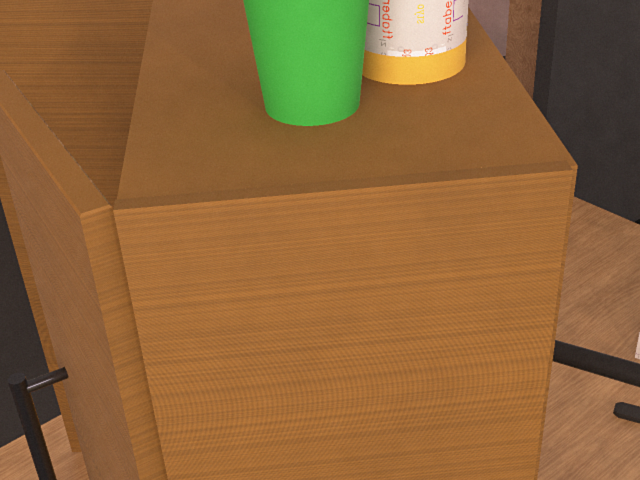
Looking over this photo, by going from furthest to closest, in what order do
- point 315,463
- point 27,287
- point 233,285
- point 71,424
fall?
point 71,424, point 27,287, point 315,463, point 233,285

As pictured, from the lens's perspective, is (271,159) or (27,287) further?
(27,287)

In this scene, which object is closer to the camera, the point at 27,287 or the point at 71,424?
the point at 27,287

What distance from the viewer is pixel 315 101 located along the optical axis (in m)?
0.42

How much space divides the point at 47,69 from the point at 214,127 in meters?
0.35

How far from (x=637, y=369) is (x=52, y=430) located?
24.74 inches

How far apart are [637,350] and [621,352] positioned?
0.02 meters

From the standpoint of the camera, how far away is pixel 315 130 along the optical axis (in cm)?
42.0

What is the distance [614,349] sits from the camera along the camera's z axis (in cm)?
108.4

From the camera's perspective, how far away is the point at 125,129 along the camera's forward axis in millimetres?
751

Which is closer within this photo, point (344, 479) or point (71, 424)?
point (344, 479)

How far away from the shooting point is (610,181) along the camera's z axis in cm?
222.5

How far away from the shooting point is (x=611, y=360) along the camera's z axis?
0.87 m

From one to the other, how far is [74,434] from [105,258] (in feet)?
2.10

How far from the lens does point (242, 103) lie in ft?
1.47

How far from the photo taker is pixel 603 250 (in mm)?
1256

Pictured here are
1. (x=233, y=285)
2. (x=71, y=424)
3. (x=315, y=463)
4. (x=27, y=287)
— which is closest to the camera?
(x=233, y=285)

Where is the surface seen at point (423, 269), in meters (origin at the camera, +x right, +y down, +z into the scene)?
(0.046, 0.013, 0.399)

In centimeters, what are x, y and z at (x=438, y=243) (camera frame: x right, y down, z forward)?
(5.2, 0.2, 39.2)

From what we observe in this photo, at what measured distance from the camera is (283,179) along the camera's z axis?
15.10 inches

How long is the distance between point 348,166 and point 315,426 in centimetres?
13.7

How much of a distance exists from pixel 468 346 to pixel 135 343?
0.15 metres

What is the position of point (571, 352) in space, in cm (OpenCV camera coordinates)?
(25.0, 11.2, 89.8)
